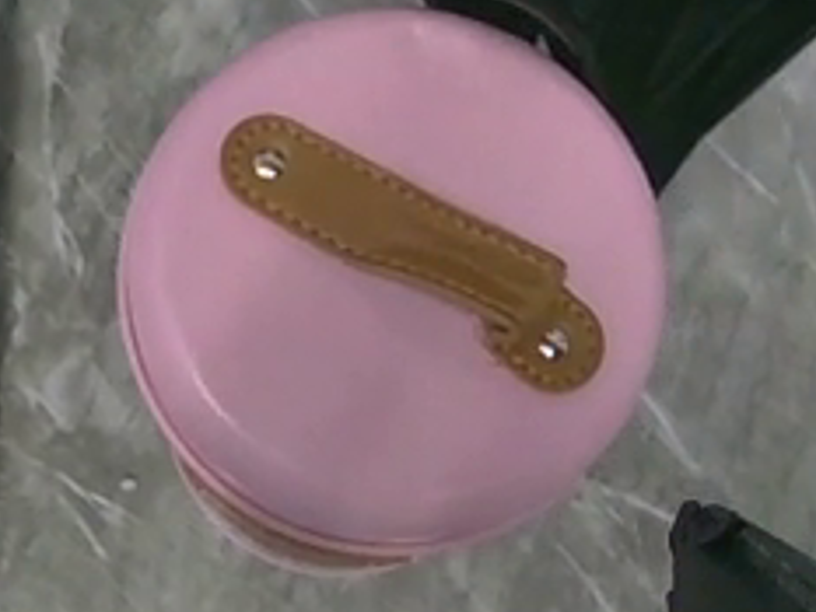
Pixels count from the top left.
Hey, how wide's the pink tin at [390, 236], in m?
I'd say 0.105 meters.

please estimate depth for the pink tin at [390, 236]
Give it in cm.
Approximately 25.4 centimeters.

